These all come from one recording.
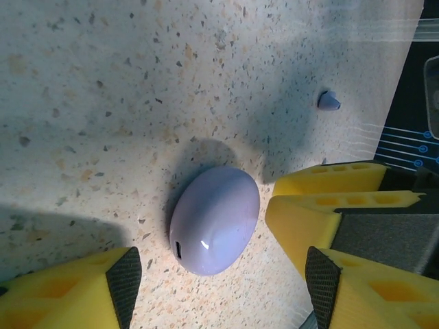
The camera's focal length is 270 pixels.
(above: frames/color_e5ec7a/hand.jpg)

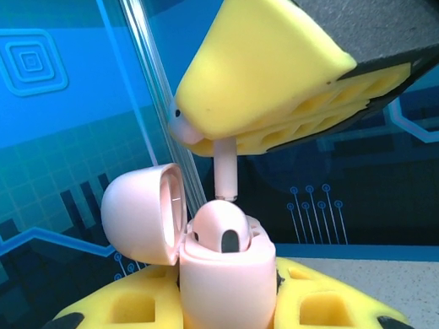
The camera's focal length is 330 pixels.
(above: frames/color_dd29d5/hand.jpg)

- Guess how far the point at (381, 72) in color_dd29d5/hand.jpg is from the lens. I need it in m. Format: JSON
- {"value_m": 0.080}
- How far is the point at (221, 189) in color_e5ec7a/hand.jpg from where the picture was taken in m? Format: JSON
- {"value_m": 0.105}
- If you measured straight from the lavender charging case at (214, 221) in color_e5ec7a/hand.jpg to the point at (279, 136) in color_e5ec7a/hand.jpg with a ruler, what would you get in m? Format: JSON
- {"value_m": 0.092}
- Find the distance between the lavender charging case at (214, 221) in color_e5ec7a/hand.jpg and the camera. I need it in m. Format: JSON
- {"value_m": 0.102}
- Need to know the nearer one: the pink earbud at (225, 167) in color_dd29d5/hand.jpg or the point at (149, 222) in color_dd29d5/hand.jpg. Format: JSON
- {"value": "point at (149, 222) in color_dd29d5/hand.jpg"}
